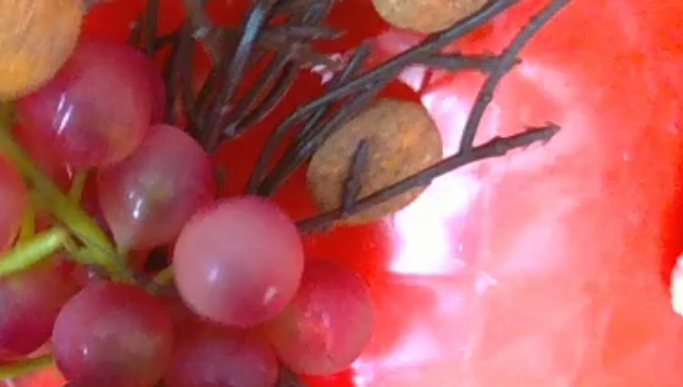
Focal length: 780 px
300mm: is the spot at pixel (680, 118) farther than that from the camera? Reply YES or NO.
NO
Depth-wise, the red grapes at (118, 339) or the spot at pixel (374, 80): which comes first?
Pretty sure it's the red grapes at (118, 339).
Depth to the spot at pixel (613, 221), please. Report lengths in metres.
0.155m.
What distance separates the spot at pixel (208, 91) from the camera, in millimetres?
Estimated at 120mm.
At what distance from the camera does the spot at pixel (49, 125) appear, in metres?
The camera is 0.094m from the spot at pixel (49, 125).
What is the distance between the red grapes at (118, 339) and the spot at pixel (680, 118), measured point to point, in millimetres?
It's about 106mm.
